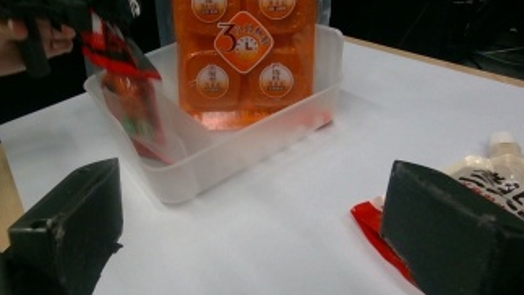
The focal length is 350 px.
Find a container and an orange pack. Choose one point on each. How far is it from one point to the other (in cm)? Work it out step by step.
Container: at (211, 154), depth ≈ 30.0 cm
Orange pack: at (244, 12), depth ≈ 35.2 cm
Offset across the image ≈ 14.8 cm
Depth offset = 35.2 − 30.0 = 5.2 cm
Straight-line distance = √(offset across the image² + depth offset²) = √(14.8² + 5.2²) = 15.7 cm
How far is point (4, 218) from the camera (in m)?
0.37
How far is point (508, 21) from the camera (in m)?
1.67
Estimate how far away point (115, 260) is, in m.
0.28
